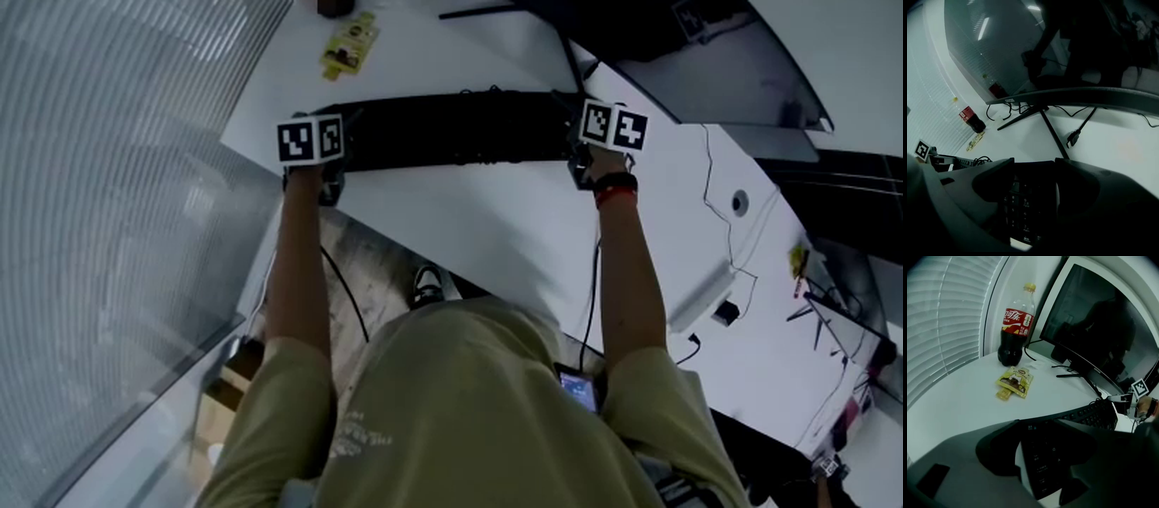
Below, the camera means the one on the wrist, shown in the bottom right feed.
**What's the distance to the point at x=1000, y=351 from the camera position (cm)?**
20.9 cm

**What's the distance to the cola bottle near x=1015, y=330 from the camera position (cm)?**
16.4 cm

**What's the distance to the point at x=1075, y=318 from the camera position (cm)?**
20.1 cm

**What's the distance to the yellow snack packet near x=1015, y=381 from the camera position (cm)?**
18.3 cm

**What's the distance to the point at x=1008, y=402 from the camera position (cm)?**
15.3 cm

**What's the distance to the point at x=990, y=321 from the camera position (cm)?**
21.1 cm

